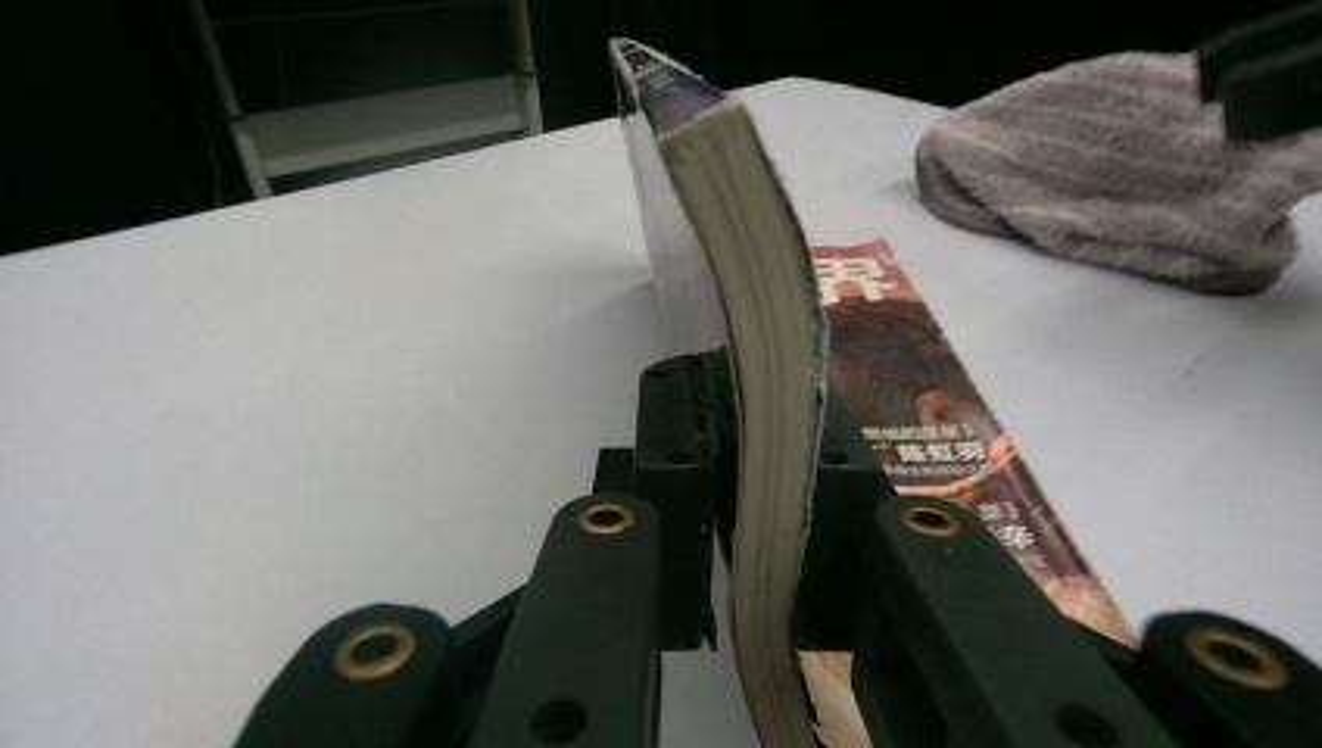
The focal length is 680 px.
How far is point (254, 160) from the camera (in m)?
1.561
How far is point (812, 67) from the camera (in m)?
1.440
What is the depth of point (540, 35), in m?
1.944
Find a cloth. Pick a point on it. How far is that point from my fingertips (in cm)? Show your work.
Where the fingertips would meet: pixel (718, 419), depth: about 11.4 cm
Cloth: pixel (1117, 166), depth: about 31.0 cm
Ahead = object depth - fingertip depth = 31.0 - 11.4 = 19.6 cm
Right of the fingertips: about 20.1 cm
Down from the fingertips: about -10.4 cm
Straight-line distance = sqrt(ahead^2 + right^2 + down^2) = sqrt(19.6^2 + 20.1^2 + (-10.4)^2) = 29.9 cm
